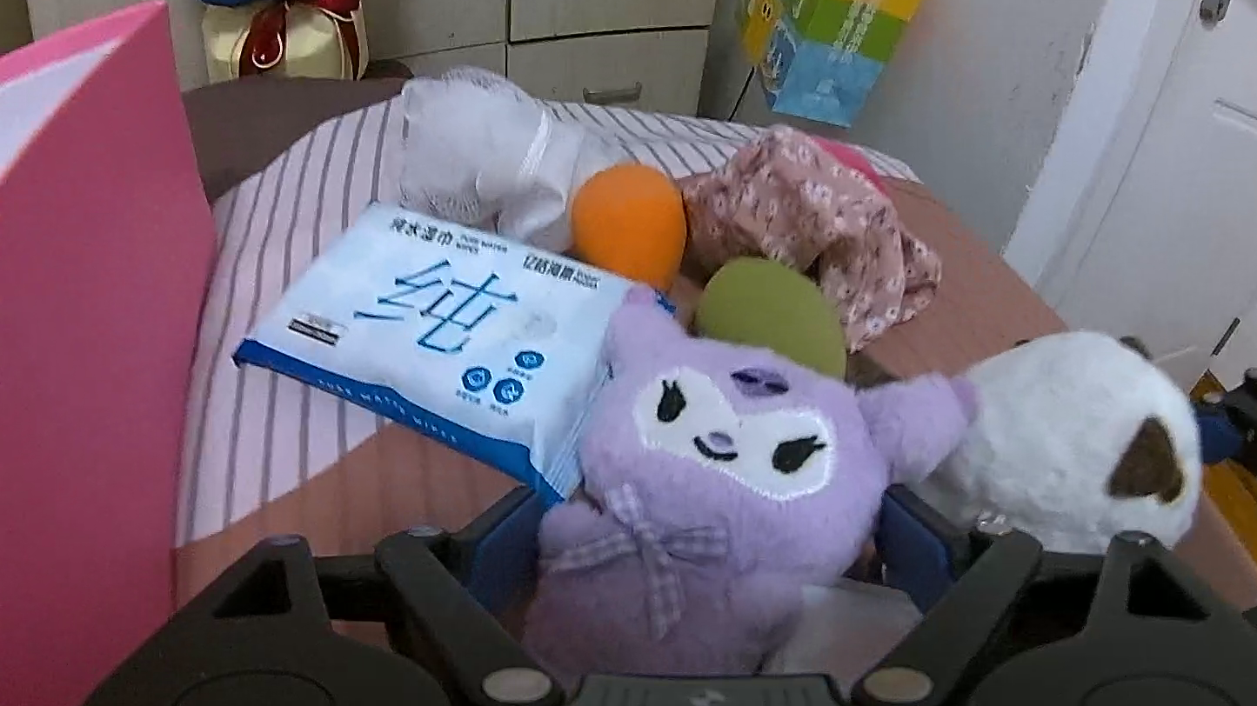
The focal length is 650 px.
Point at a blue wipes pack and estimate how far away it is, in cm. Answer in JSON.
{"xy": [471, 337], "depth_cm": 17.6}
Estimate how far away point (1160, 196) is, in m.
0.62
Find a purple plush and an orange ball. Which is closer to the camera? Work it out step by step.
Purple plush: pixel (737, 470), depth ≈ 13.7 cm
Orange ball: pixel (625, 216), depth ≈ 21.1 cm
Comparison: 13.7 < 21.1
Closer: purple plush
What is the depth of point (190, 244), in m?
0.18
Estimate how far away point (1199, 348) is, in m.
1.04
